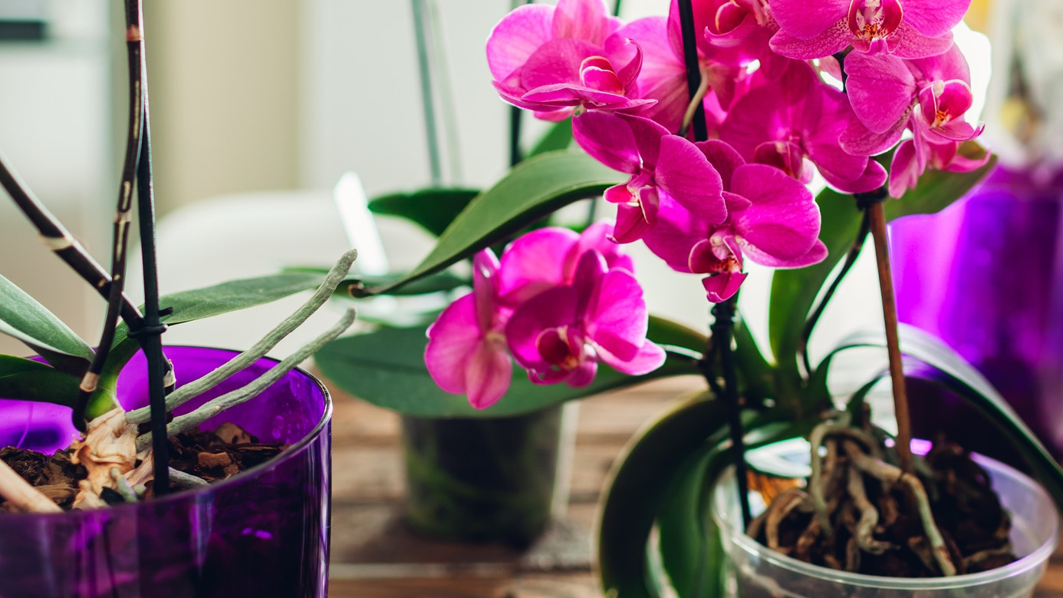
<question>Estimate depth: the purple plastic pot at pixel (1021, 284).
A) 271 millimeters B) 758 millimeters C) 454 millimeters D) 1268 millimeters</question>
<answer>B</answer>
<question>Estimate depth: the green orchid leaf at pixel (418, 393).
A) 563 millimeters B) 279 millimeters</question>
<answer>A</answer>
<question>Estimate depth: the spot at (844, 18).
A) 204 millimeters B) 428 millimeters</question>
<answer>B</answer>
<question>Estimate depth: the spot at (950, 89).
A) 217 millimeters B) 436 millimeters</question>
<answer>B</answer>
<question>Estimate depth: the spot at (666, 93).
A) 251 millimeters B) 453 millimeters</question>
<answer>B</answer>
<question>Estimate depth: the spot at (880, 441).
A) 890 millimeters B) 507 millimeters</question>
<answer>B</answer>
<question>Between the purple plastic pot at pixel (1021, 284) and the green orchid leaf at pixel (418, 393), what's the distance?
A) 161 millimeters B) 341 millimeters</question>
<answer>B</answer>
